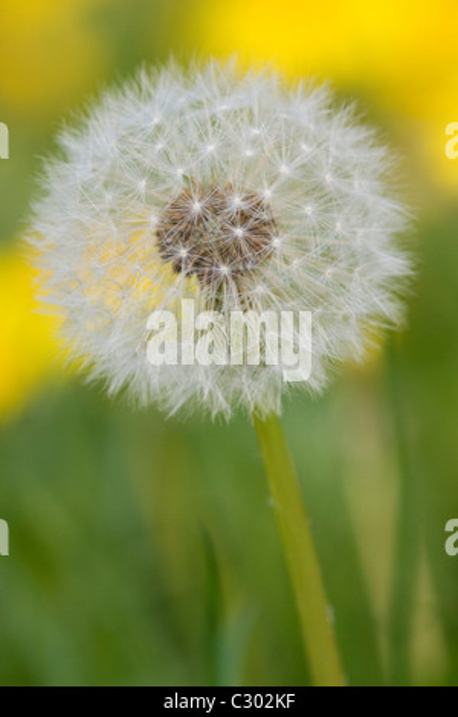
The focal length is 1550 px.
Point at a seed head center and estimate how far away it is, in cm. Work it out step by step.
Location: (216, 234)
Endpoints: (158, 238), (275, 229)
Span in pixels = sqrt((275 - 158)^2 + (238 - 229)^2) = 117 px
True span: about 1.4 cm
Depth = focal length * true span / span in pixels = 1550 * 1.4 / 117 = 18.5 cm
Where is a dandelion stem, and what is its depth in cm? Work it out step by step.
Location: (299, 556)
Endpoints: (266, 418), (330, 684)
Span in pixels = sqrt((330 - 266)^2 + (684 - 418)^2) = 274 px
True span: about 3.2 cm
Depth = focal length * true span / span in pixels = 1550 * 3.2 / 274 = 18.1 cm
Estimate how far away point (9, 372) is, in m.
0.269
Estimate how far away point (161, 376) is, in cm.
18.7
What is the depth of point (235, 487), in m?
0.256
